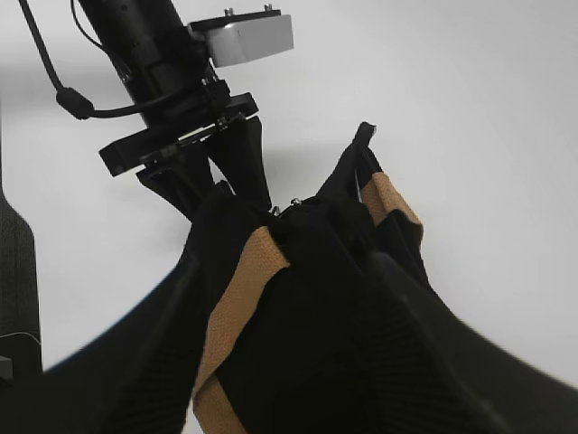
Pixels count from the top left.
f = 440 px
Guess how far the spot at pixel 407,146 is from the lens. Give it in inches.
19.0 in.
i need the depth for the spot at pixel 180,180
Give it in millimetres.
281 mm.
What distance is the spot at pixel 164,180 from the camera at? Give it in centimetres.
28.2 cm.
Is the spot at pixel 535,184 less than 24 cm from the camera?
No.
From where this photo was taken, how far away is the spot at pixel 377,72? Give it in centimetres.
53.2 cm.
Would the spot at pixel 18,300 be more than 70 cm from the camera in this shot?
Yes.
